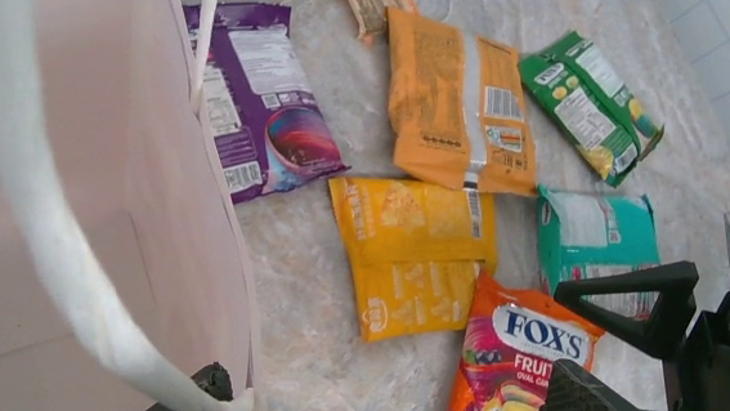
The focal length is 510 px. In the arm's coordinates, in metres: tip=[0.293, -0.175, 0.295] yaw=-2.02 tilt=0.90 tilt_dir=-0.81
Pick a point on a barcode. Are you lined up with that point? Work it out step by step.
Barcode: at (502, 103)
Going straight down, the gripper lands at: (218, 396)
Offset right in the picture ≈ 0.231 m
Offset up in the picture ≈ 0.262 m
Picture right, in the arm's axes = (cos(yaw), sin(yaw)) = (cos(-2.02), sin(-2.02)) = (-0.434, -0.901)
Picture up, in the arm's axes = (-sin(yaw), cos(yaw)) = (0.901, -0.434)
Move = offset right · picture right + offset up · picture up = 0.231 · (-0.434, -0.901) + 0.262 · (0.901, -0.434) = (0.136, -0.322) m
New position = tip + move = (0.293, -0.175) + (0.136, -0.322) = (0.429, -0.497) m
Length of the move = √(0.136² + (-0.322)²) = 0.350 m
Lined up (within 0.02 m)? 0.350 ≥ 0.02, so no
